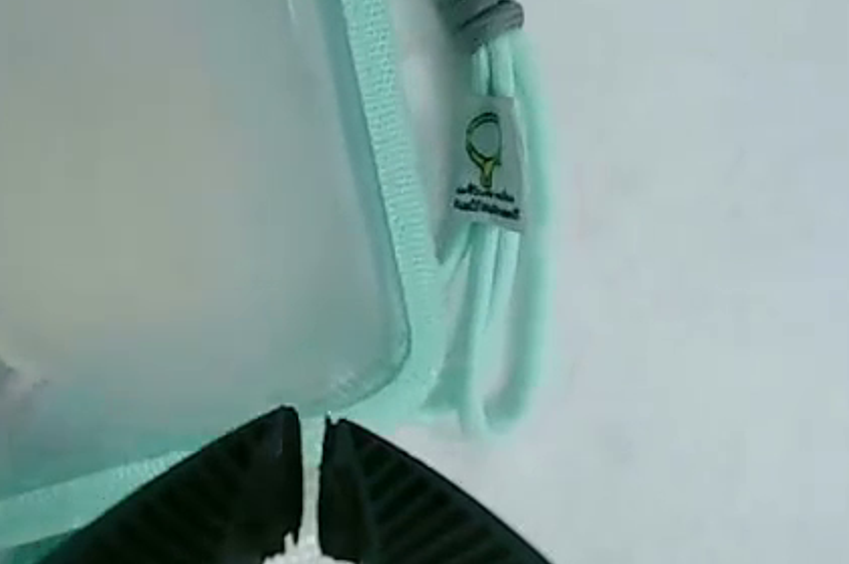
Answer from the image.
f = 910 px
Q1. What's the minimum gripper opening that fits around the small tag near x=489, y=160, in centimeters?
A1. 1.5 cm

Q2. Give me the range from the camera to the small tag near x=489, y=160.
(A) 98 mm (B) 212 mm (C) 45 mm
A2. B

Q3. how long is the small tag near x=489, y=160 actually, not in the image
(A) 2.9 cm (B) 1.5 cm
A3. A

